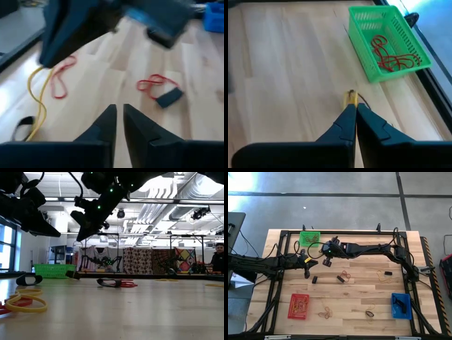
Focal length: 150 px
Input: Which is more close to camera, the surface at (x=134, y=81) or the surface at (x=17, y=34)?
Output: Comparing the surface at (x=134, y=81) and the surface at (x=17, y=34), the smaller distance from the camera belongs to the surface at (x=134, y=81).
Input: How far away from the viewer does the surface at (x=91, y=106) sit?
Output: The surface at (x=91, y=106) appears at a camera distance of 27.7 centimetres.
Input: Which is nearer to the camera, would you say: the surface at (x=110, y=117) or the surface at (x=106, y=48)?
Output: Of the surface at (x=110, y=117) and the surface at (x=106, y=48), the lower depth value goes to the surface at (x=110, y=117).
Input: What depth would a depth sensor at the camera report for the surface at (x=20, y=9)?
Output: The range from the camera to the surface at (x=20, y=9) is 314.5 centimetres.
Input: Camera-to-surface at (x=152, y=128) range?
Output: The depth of the surface at (x=152, y=128) is 6.9 centimetres.
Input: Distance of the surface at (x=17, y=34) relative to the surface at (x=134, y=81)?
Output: The surface at (x=134, y=81) and the surface at (x=17, y=34) sit about 266.2 centimetres from each other.
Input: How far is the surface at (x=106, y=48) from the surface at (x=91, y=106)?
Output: The distance separating the surface at (x=106, y=48) and the surface at (x=91, y=106) is roughly 20.1 centimetres.
